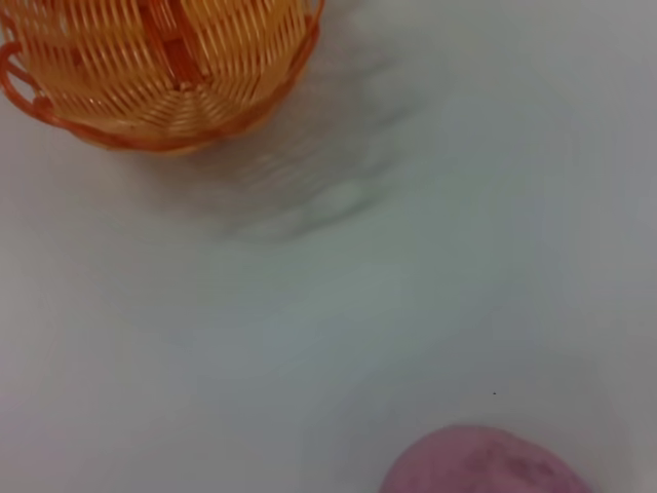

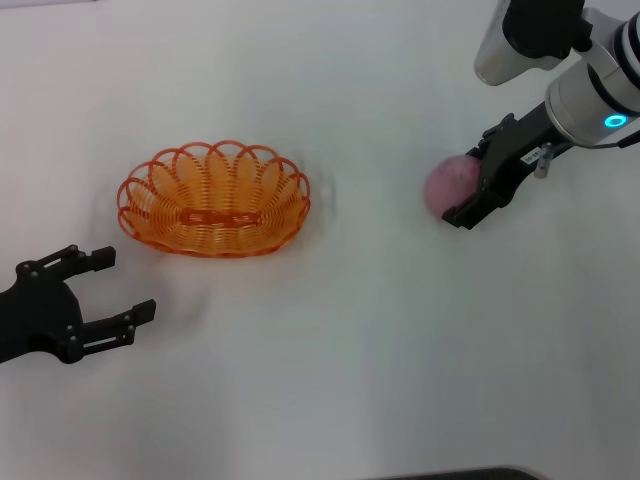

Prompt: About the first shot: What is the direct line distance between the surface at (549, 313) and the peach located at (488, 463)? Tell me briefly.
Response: About 7.0 cm.

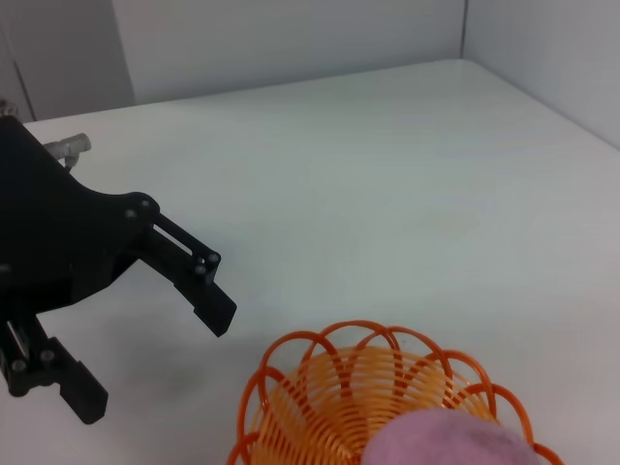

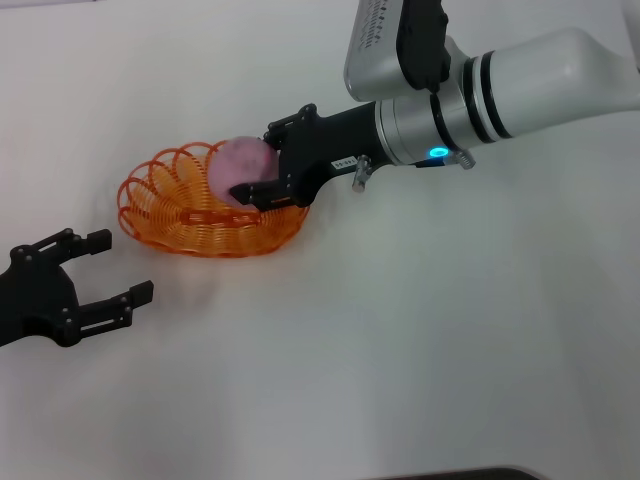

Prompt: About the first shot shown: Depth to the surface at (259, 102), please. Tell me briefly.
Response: The depth is 21.8 cm.

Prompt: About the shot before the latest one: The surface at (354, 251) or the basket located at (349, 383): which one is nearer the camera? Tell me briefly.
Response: The basket located at (349, 383), it seems.

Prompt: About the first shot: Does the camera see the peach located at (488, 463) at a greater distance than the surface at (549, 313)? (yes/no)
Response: No.

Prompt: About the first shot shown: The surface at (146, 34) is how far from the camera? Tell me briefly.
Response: Estimated at 26.5 cm.

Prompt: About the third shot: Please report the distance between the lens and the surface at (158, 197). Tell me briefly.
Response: Its depth is about 50.1 cm.

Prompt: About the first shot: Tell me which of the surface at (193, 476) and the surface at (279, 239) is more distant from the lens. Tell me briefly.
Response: Looks like the surface at (279, 239).

